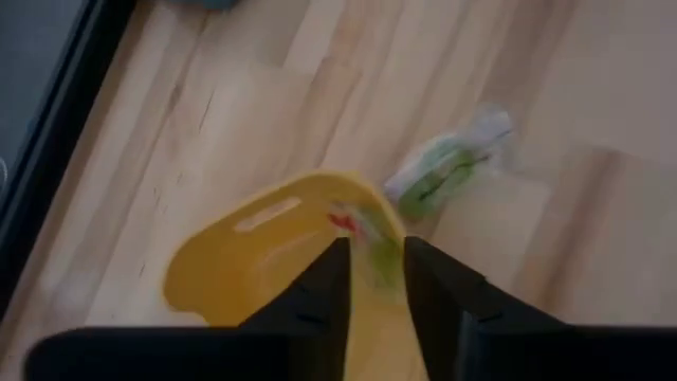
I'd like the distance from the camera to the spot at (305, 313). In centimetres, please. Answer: around 6.2 cm
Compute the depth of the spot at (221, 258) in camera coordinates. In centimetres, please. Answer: around 16.3 cm
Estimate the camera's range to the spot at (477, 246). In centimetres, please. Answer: around 16.8 cm
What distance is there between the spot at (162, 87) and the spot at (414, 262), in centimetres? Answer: around 21.7 cm
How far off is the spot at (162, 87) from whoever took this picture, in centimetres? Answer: around 23.0 cm
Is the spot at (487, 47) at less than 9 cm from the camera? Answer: nope
